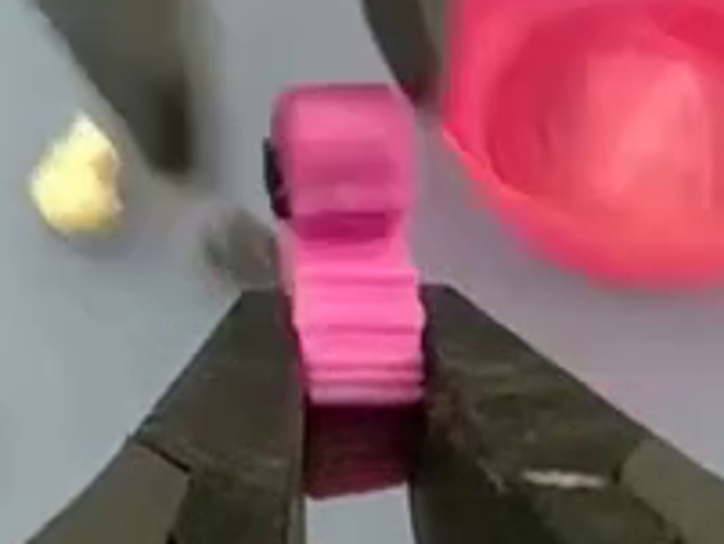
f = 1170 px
Find how much deeper the surface at x=545, y=235 is than the surface at x=192, y=426 in this image. In centimetres, please.
20.5 centimeters
Find how much deeper the surface at x=156, y=282 is than the surface at x=387, y=149 in this image. In centimetres, please.
22.3 centimeters
Find how much deeper the surface at x=592, y=117 is than the surface at x=574, y=401 in this image. In centimetres, please.
23.7 centimeters
